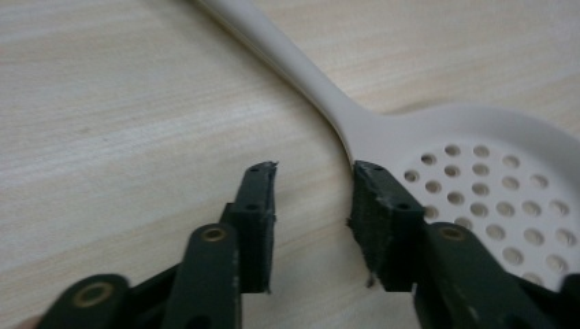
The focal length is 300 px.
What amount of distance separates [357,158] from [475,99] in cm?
10.0

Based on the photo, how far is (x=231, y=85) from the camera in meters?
0.140

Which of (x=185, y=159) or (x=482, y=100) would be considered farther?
(x=482, y=100)

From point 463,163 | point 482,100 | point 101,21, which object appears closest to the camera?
point 101,21

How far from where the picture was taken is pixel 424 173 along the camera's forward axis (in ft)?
0.488

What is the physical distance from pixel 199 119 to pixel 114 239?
0.192 ft

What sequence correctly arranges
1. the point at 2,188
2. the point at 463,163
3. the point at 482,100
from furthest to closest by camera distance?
the point at 482,100 → the point at 463,163 → the point at 2,188

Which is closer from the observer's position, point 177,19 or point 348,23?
point 177,19

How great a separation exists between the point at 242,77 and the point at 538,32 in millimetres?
218

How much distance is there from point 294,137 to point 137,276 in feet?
0.289

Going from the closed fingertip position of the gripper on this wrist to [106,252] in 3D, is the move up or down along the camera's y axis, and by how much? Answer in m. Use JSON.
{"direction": "down", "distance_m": 0.026}

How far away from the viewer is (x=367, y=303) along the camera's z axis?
13.6 cm

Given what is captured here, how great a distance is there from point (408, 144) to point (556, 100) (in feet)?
0.435

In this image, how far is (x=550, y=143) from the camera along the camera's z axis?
0.501 feet

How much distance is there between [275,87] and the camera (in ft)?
0.480

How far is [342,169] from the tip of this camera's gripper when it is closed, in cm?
3.1

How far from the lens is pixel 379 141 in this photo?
0.146m

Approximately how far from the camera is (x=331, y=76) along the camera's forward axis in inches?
6.15

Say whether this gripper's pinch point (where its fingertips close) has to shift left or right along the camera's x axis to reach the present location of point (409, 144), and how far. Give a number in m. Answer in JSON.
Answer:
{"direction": "right", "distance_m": 0.053}

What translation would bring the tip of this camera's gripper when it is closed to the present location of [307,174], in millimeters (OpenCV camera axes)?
(-2, -3, 28)

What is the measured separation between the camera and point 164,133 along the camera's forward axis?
12.7 cm

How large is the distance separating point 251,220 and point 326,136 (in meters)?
0.082

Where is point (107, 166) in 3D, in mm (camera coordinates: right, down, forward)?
(-73, 1, 118)

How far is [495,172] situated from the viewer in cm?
15.1

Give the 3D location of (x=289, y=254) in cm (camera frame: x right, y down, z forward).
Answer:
(0.0, 3.9, 13.1)

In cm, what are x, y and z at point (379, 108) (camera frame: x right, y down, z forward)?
(4.8, -3.0, 16.0)

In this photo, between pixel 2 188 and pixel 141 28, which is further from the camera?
pixel 141 28
